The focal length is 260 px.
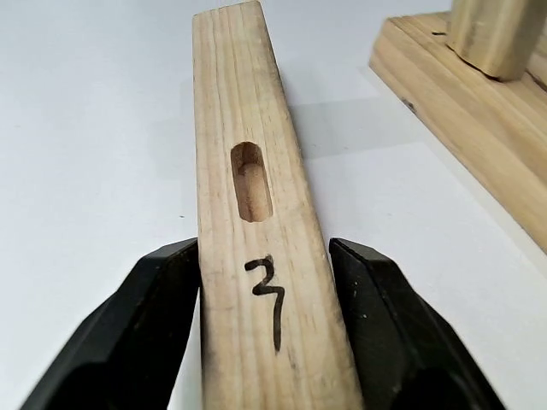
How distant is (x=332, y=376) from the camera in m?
0.066

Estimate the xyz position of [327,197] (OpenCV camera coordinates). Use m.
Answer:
(0.029, -0.014, 0.137)

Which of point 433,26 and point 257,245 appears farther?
point 433,26

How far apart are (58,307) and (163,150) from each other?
0.310 feet

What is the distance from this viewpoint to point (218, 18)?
152 mm

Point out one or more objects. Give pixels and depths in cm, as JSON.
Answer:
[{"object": "loose slotted leg", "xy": [244, 129], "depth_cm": 10.9}]

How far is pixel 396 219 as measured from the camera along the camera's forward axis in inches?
5.15

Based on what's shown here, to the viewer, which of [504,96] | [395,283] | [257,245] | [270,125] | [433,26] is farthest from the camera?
[433,26]

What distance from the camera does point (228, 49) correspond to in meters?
0.138

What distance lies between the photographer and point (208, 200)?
0.095m

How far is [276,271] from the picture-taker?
0.081 m

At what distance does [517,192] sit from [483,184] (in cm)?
1.8

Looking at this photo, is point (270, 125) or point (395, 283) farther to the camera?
point (270, 125)

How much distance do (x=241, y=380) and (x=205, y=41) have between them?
16.3cm

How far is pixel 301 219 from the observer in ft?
0.289

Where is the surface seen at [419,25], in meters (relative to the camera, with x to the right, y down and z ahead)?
(0.098, -0.133, 0.174)

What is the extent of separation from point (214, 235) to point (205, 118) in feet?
0.192

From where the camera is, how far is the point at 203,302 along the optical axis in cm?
7.8
